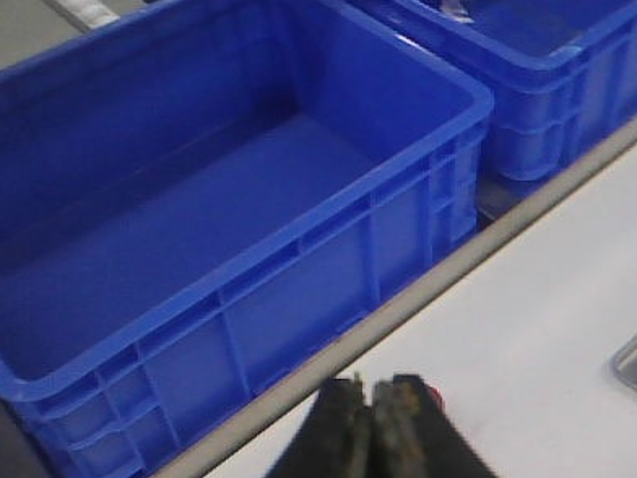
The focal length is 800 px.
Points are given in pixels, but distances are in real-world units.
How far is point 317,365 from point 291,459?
54.9 centimetres

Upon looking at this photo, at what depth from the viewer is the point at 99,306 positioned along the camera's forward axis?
0.685 meters

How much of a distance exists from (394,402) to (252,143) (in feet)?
2.392

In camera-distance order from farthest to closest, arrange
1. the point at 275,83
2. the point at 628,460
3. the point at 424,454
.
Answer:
1. the point at 275,83
2. the point at 628,460
3. the point at 424,454

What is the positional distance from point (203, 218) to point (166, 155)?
0.092 meters

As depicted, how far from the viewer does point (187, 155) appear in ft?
2.655

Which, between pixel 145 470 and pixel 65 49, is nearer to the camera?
pixel 145 470

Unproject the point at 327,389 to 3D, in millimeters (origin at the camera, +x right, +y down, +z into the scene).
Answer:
(1, 21, 110)

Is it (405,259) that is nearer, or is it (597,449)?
(597,449)

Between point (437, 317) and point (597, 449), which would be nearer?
point (597, 449)

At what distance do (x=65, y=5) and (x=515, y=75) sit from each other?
584 millimetres

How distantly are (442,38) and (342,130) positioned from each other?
0.158 m

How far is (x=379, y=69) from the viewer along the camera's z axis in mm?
711

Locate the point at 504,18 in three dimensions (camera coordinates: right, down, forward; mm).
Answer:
(220, -260, 941)

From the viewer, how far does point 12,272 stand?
0.713 m

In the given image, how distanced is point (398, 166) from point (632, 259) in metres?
0.271

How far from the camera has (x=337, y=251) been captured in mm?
583

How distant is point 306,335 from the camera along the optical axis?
0.621m

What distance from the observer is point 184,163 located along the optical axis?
801mm

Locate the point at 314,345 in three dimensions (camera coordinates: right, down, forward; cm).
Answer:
(-0.3, 8.5, 63.7)

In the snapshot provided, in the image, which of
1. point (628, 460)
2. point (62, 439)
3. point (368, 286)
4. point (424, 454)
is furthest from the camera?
point (368, 286)

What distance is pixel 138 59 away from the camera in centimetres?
72.9

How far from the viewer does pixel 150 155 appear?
2.589 ft
